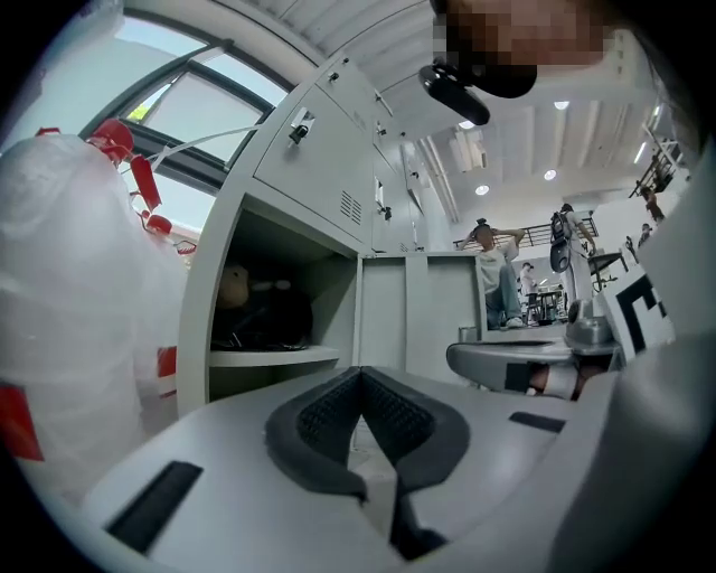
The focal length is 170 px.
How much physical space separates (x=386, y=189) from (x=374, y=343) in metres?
0.489

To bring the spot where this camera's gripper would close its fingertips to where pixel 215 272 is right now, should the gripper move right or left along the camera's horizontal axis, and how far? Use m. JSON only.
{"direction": "left", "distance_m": 0.164}

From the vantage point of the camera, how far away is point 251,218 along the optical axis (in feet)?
0.785

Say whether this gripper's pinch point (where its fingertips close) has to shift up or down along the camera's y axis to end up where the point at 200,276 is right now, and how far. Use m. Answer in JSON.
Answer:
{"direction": "up", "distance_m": 0.063}

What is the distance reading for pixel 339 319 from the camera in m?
0.379

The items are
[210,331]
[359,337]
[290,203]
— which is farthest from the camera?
[359,337]

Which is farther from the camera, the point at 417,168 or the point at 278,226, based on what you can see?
the point at 417,168

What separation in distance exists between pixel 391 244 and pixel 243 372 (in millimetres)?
574

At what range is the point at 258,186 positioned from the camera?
0.646 feet

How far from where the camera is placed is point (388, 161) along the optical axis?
58.8cm

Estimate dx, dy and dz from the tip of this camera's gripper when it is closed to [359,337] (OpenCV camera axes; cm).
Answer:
(-0.5, 4.9, 21.7)

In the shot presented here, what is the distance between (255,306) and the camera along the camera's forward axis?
35.0 cm

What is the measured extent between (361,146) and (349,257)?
14.96 inches

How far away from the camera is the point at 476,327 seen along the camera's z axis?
28.5cm

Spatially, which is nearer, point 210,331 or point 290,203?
point 210,331

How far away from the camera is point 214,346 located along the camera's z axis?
0.192m

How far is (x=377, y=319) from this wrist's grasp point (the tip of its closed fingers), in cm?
22.6

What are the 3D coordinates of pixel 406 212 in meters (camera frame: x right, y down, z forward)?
(0.200, -0.306, 0.650)

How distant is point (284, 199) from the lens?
0.229m

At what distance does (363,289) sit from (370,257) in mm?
69

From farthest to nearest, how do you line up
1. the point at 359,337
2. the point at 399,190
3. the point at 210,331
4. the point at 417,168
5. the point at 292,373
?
the point at 417,168, the point at 399,190, the point at 292,373, the point at 359,337, the point at 210,331

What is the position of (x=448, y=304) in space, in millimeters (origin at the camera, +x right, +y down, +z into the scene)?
(178, 37, 309)

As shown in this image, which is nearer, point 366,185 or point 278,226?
point 278,226

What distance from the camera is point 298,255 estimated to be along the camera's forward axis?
41.4 cm

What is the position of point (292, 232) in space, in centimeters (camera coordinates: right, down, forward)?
(-12.1, -9.9, 29.2)

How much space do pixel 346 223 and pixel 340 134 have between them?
0.891ft

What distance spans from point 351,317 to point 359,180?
345 millimetres
